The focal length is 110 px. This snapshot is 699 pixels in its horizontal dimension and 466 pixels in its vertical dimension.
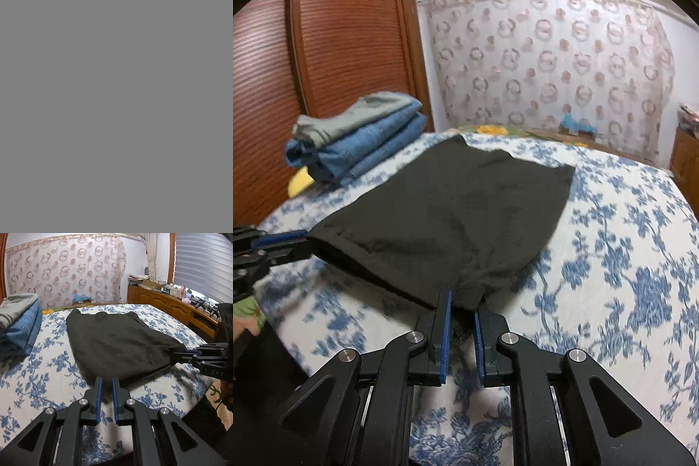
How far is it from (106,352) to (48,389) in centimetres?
12.2

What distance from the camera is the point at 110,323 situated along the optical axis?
0.983 feet

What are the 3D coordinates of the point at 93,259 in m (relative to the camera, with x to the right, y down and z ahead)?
(-0.383, -1.639, 1.473)

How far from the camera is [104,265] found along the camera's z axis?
1610 millimetres

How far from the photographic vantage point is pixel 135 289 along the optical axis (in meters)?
1.925

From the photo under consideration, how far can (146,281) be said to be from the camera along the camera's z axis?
1.642 meters

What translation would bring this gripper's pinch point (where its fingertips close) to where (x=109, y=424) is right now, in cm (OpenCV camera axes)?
(0.3, 5.5, -1.5)

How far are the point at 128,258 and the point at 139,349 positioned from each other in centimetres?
239.8

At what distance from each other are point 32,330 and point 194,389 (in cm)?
38.8

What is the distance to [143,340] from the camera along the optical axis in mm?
246

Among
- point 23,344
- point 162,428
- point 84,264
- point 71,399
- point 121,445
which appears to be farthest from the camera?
point 84,264

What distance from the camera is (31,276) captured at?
1149 mm

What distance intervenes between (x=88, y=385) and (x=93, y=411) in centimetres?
9.4

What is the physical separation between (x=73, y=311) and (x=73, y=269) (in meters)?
1.799

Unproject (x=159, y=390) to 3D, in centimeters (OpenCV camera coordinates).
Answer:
(7.1, 6.6, 16.0)

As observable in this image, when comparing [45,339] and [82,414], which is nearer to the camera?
[82,414]

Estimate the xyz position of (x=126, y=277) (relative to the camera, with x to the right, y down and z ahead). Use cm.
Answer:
(23.1, -150.6, 194.5)

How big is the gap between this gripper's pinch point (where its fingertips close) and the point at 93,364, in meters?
0.054

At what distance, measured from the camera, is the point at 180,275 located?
135.4cm

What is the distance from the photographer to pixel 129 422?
0.211 feet

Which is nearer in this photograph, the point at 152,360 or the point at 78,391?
the point at 78,391

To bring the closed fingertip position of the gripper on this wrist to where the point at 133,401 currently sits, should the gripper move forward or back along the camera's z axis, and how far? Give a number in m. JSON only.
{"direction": "back", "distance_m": 0.052}

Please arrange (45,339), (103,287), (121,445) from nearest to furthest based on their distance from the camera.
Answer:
(121,445), (45,339), (103,287)

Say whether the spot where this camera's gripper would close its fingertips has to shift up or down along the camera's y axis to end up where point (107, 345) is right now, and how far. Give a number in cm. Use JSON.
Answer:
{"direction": "up", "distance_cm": 4.5}

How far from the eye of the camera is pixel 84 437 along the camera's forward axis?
95 millimetres

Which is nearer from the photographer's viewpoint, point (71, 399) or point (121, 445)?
point (121, 445)

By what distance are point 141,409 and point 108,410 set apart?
0.254 ft
